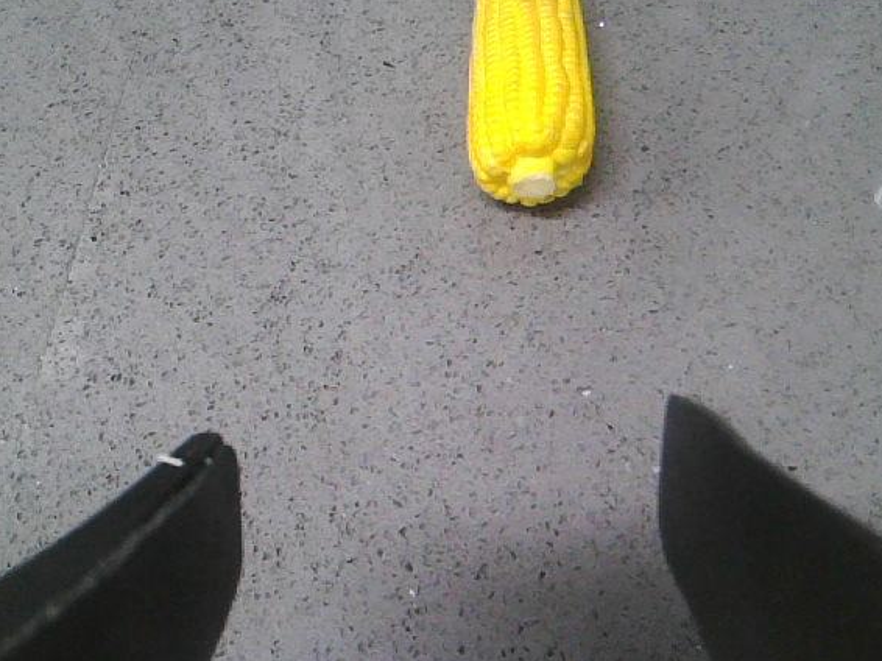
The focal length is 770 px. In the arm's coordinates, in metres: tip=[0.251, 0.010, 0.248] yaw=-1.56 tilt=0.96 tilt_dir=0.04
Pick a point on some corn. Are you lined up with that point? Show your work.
Corn: pixel (532, 120)
Where the gripper would land, going straight down: (480, 646)
Offset right in the picture: about 0.027 m
Offset up in the picture: about 0.168 m
Picture right, in the arm's axes = (cos(yaw), sin(yaw)) = (cos(-1.56), sin(-1.56)) = (0.011, -1.000)
Picture up, in the arm's axes = (-sin(yaw), cos(yaw)) = (1.000, 0.011)
Move = offset right * picture right + offset up * picture up = 0.027 * (0.011, -1.000) + 0.168 * (1.000, 0.011) = (0.168, -0.025) m
Target = tip + move = (0.251, 0.010) + (0.168, -0.025) = (0.419, -0.015) m
Length of the move = sqrt(0.168^2 + (-0.025)^2) = 0.170 m
Lined up (within 0.02 m)? 0.170 >= 0.02, so no
